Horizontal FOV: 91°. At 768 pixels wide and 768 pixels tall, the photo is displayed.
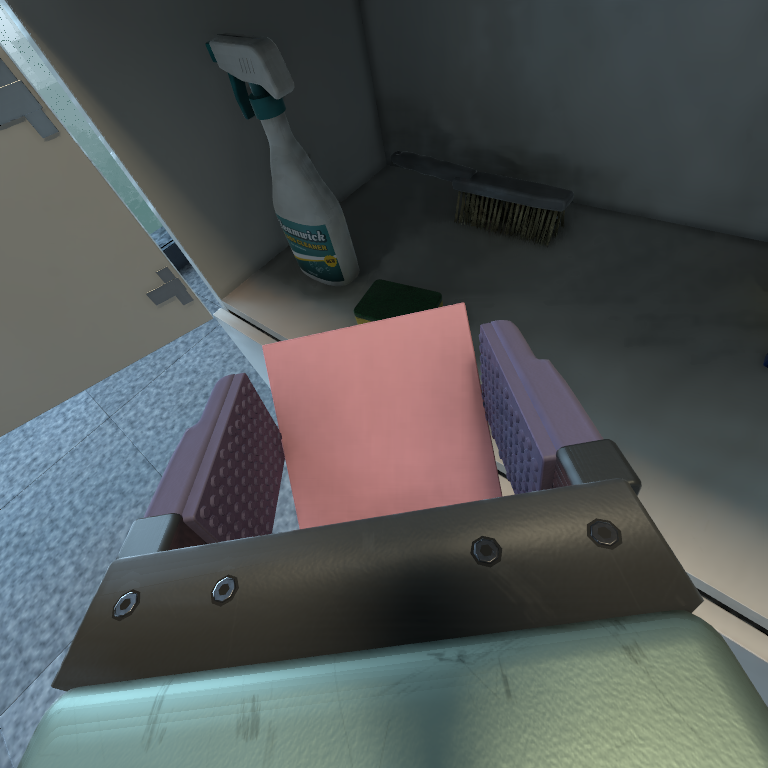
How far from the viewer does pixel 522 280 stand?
0.48m

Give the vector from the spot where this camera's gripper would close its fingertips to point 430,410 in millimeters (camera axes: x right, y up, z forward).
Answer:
(21, -7, 4)

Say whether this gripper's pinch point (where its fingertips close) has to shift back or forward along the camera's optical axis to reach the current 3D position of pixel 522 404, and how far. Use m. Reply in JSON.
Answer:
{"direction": "back", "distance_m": 0.043}

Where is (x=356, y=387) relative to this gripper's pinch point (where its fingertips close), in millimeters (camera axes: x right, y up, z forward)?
(-6, 1, 6)

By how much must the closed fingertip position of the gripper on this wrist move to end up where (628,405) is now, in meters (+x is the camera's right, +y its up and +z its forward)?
(0.239, -0.018, 0.230)

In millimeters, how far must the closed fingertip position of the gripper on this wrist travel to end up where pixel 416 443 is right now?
26

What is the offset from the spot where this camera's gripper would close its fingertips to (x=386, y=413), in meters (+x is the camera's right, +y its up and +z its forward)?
(0.005, -0.008, 0.006)

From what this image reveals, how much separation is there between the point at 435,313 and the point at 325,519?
8.6 cm

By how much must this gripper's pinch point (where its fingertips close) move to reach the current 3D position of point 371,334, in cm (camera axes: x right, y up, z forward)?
(0.0, 2.0, 0.5)

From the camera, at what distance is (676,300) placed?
0.42 m

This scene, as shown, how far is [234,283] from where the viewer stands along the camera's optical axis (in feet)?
1.90

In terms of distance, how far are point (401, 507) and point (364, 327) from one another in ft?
0.22

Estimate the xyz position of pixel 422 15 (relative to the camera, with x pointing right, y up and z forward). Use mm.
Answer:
(51, 488, 498)

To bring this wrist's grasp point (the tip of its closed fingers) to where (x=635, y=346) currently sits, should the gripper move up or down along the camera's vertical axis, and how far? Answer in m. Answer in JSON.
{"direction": "up", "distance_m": 0.042}

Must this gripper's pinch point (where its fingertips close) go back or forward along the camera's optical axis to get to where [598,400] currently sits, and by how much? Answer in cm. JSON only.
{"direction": "forward", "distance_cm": 23.8}

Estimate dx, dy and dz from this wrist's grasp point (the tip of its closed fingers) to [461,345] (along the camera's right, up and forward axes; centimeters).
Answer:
(3.2, 1.6, 0.3)

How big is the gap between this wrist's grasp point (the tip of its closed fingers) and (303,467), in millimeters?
40

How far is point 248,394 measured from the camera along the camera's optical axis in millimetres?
121

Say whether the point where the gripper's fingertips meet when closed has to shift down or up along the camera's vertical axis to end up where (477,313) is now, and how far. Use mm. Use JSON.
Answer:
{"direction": "up", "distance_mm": 89}

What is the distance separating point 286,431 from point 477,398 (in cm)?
7.1
